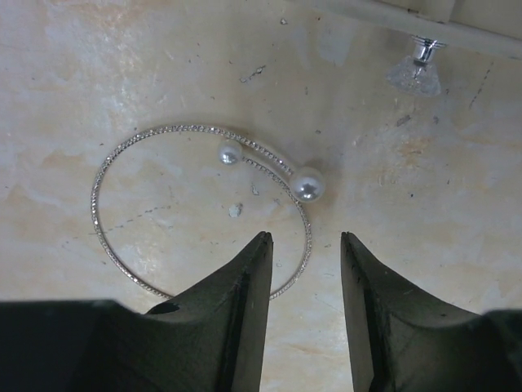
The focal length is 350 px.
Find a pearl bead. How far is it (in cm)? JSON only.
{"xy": [307, 183], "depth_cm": 15.3}
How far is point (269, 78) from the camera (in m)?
0.137
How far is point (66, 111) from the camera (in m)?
0.145
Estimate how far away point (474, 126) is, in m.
0.144
